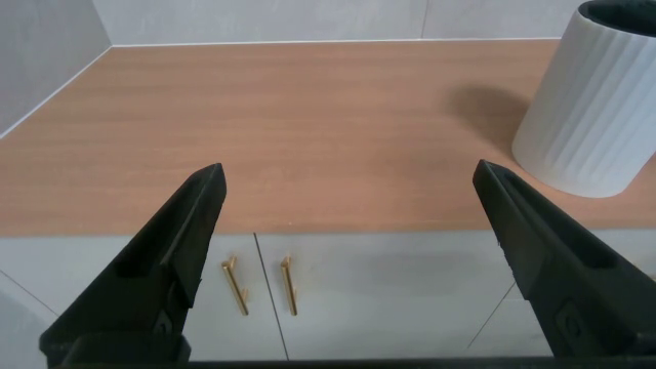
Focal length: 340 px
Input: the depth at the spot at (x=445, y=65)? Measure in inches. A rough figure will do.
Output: 30 in
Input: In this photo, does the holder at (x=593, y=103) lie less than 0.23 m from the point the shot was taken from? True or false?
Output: false
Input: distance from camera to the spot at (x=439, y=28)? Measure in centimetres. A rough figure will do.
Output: 84 cm
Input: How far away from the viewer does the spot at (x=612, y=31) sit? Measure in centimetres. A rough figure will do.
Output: 33 cm
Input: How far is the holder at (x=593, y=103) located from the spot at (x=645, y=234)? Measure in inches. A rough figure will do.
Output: 9 in
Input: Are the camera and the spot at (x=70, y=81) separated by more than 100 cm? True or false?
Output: false
